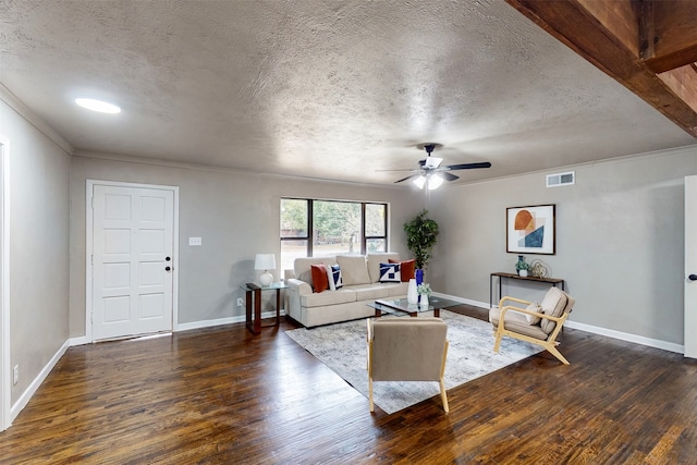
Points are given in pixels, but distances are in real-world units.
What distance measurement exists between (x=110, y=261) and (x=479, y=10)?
190 inches

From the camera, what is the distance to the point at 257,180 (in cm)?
530

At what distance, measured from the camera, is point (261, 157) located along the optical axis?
424 cm

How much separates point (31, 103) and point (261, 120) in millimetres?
1754

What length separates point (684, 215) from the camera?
12.2 ft

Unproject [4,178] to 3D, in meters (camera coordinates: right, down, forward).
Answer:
(-2.47, -0.39, 2.31)

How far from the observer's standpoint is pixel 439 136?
329cm

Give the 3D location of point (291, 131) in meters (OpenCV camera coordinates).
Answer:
(-0.56, -1.00, 3.18)

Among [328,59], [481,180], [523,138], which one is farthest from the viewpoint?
[481,180]

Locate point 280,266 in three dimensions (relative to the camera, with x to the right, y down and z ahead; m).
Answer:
(-1.17, 0.58, 5.53)

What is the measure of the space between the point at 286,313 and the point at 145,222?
2493 millimetres

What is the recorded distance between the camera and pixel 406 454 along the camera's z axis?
6.82 feet

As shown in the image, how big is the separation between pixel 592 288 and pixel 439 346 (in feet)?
11.1

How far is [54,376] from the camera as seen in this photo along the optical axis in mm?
3158

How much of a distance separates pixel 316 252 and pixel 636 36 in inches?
203

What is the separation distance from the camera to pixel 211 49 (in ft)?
5.76

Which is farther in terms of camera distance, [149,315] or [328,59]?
[149,315]

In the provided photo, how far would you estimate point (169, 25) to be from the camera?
1549mm

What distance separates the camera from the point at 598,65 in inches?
56.1

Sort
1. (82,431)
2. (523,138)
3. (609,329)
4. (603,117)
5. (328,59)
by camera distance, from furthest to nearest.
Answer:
(609,329)
(523,138)
(603,117)
(82,431)
(328,59)

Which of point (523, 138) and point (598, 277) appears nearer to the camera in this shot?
point (523, 138)

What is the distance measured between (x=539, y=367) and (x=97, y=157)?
580 cm

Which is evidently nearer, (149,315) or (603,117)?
(603,117)
